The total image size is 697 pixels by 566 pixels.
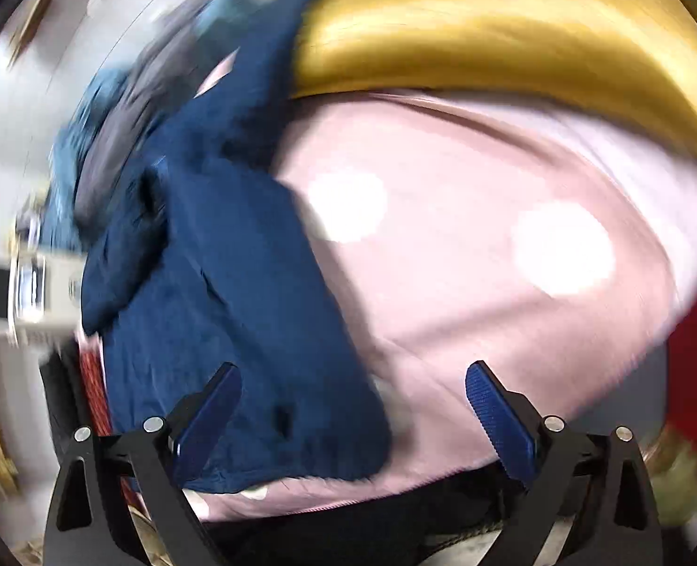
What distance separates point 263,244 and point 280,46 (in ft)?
0.698

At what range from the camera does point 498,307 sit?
0.697 ft

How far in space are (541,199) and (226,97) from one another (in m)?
0.319

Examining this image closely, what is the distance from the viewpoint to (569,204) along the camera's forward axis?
180 mm

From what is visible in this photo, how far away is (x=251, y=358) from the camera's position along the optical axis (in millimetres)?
251

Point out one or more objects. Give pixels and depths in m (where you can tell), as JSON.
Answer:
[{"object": "jacket", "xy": [241, 283], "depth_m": 0.248}, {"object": "pink cover", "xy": [494, 283], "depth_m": 0.215}, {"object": "yellow satin cloth", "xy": [494, 30]}]

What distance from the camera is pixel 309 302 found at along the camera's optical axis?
22.6 cm

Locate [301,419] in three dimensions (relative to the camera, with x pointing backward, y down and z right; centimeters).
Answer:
(-21.4, 11.1, -3.9)

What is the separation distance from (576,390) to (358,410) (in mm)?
185

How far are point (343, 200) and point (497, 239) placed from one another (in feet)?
0.486

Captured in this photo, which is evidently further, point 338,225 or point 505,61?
point 338,225

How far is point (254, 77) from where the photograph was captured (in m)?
0.229

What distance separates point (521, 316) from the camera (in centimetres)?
20.2

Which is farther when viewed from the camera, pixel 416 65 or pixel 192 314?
pixel 192 314

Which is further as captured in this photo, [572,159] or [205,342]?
[205,342]

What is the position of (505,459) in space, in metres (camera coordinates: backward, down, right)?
(-0.072, 0.058, 0.052)

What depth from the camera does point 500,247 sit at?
8.41 inches

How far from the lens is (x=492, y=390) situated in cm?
8.8
